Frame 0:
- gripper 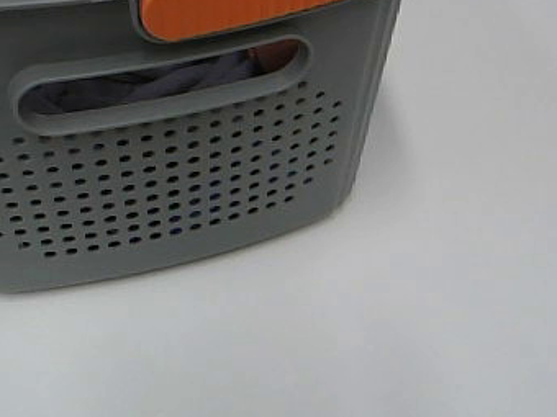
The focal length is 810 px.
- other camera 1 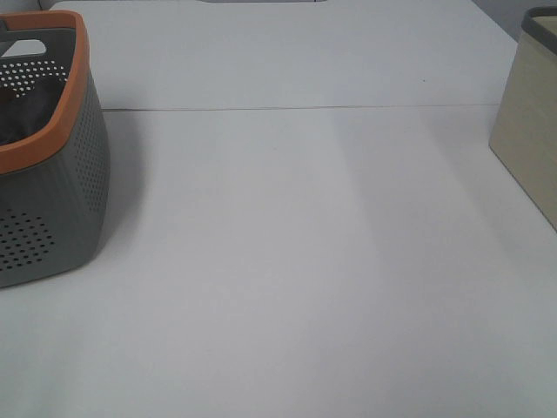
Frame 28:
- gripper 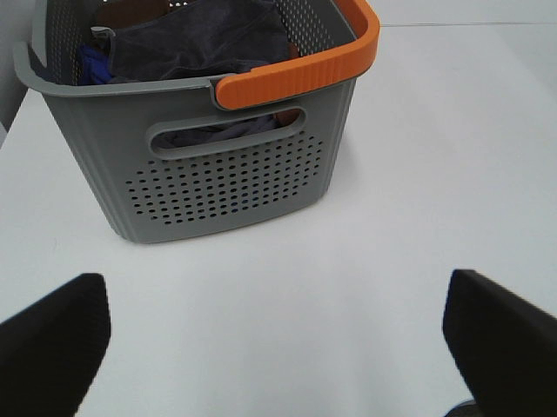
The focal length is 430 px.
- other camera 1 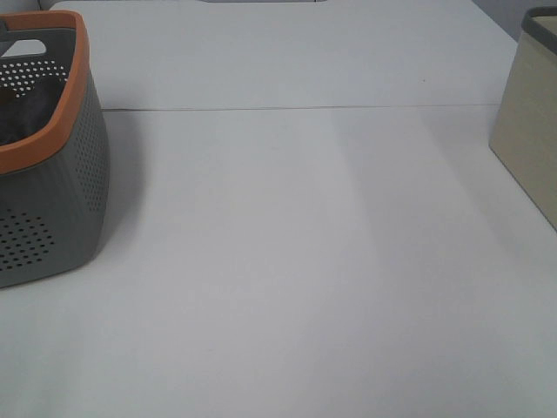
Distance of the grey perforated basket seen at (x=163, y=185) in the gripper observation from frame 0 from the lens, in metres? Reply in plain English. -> Roughly 0.37 meters.
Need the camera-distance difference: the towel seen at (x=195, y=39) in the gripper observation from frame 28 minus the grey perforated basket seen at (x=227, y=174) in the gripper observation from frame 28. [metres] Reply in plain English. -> The towel seen at (x=195, y=39) in the gripper observation from frame 28 is 0.18 meters farther back.
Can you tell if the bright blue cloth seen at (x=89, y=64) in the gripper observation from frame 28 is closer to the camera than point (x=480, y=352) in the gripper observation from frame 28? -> No
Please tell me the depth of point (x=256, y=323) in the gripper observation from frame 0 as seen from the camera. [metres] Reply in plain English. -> About 0.41 meters.
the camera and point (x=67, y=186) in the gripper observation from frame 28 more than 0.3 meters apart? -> Yes
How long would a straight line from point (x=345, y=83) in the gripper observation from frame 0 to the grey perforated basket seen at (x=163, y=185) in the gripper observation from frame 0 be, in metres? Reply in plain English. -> That's roughly 0.09 meters.
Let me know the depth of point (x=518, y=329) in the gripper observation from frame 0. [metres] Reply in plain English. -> It's about 0.42 meters away.
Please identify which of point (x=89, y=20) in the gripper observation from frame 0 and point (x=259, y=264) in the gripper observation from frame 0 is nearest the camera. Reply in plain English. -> point (x=89, y=20) in the gripper observation from frame 0
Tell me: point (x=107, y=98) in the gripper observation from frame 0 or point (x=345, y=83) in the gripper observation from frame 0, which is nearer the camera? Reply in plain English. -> Point (x=345, y=83) in the gripper observation from frame 0, by the look of it.
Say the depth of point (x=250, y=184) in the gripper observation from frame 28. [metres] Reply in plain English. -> 0.38 meters or so.
